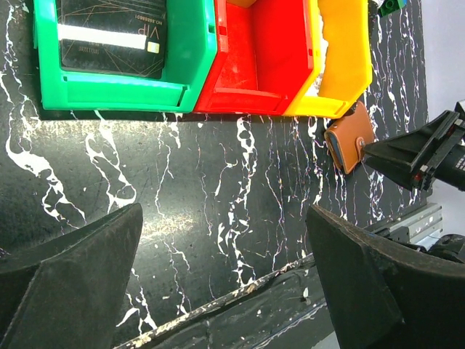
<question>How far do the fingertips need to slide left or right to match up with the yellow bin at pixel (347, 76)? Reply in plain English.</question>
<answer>The sideways correction needed to align the end effector with the yellow bin at pixel (347, 76) is 16.3 cm right.</answer>
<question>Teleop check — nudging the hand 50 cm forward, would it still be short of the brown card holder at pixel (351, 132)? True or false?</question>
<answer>false</answer>
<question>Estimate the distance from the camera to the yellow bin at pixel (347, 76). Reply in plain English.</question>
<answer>The estimated depth of the yellow bin at pixel (347, 76) from the camera is 38.0 cm.</answer>
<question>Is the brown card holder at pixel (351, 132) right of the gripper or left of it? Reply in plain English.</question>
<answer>With the gripper as reference, the brown card holder at pixel (351, 132) sits to the right.</answer>
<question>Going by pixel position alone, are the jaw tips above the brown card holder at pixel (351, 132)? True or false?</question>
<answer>False.</answer>
